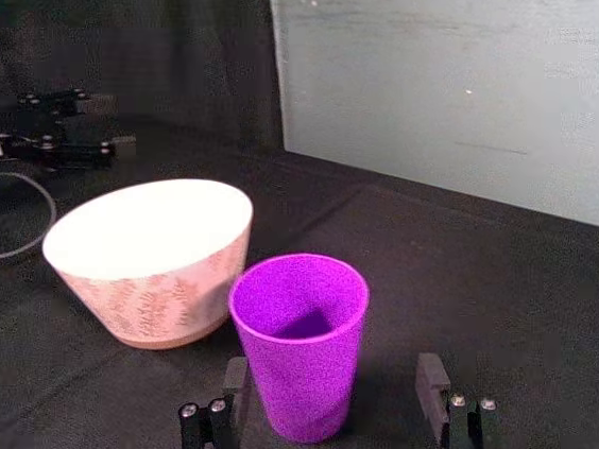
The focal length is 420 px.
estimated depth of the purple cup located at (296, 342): 0.169 m
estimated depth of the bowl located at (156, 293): 0.237 m
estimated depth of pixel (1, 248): 0.419 m
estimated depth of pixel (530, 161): 0.680 m
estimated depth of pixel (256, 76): 0.890 m
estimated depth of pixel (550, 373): 0.257 m
